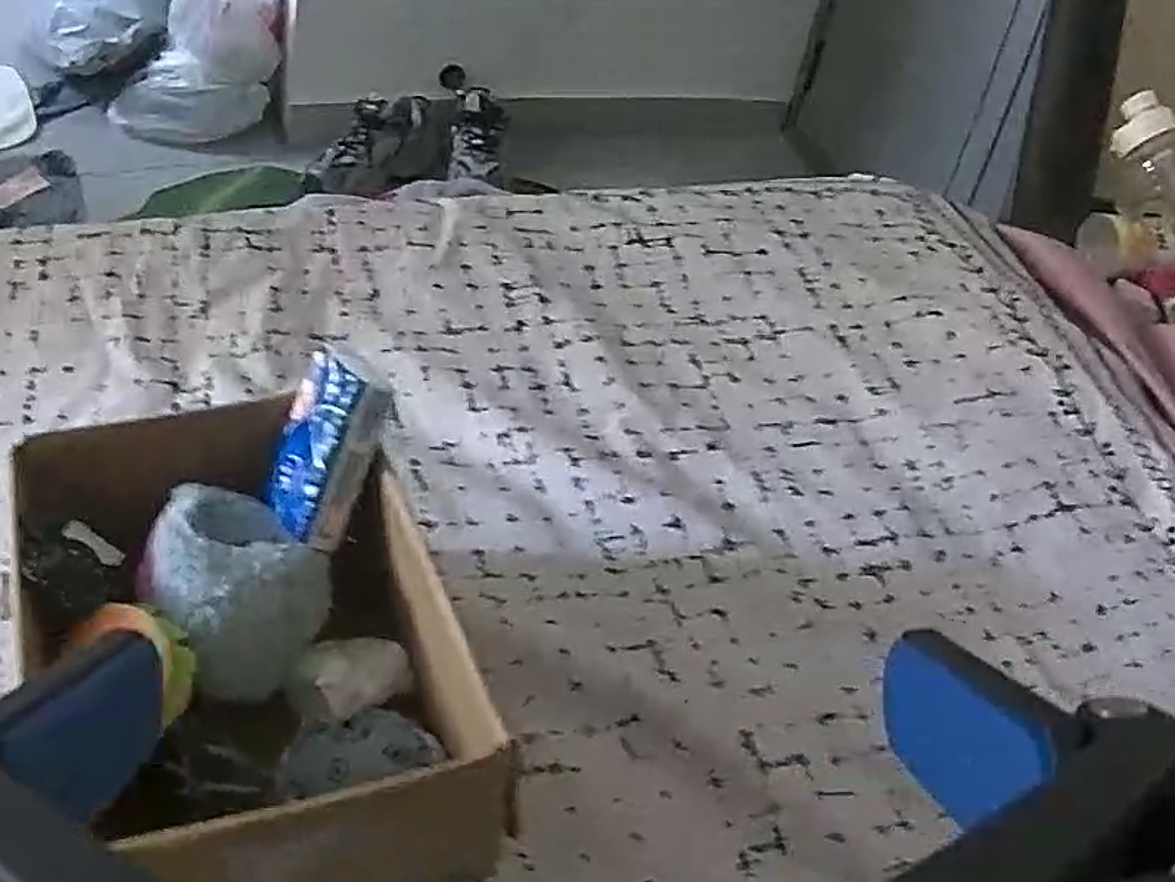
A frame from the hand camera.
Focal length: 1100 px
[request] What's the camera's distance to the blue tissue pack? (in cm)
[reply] around 43.2cm
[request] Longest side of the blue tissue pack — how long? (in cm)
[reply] around 7.6cm
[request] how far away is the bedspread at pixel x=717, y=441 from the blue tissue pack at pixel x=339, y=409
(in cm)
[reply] around 28.5cm
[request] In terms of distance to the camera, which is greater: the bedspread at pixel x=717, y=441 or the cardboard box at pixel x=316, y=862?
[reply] the bedspread
